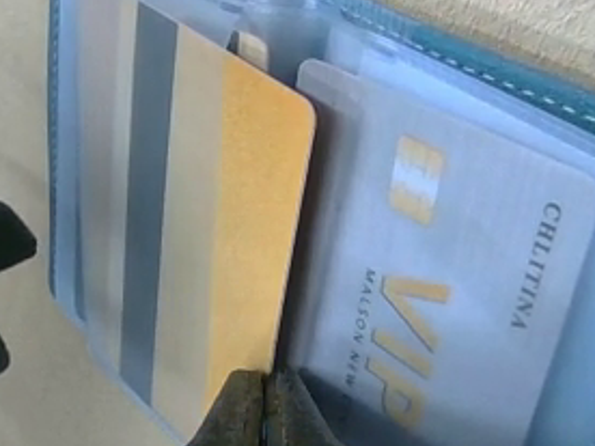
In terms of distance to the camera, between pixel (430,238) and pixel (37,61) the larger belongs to pixel (37,61).
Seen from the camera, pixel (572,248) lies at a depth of 4.0 inches.
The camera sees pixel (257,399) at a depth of 4.9 inches.
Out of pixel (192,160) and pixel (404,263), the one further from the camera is pixel (192,160).
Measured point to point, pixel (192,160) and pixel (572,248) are 2.8 inches apart.
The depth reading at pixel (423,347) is 4.8 inches.
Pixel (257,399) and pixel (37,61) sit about 4.9 inches from each other.
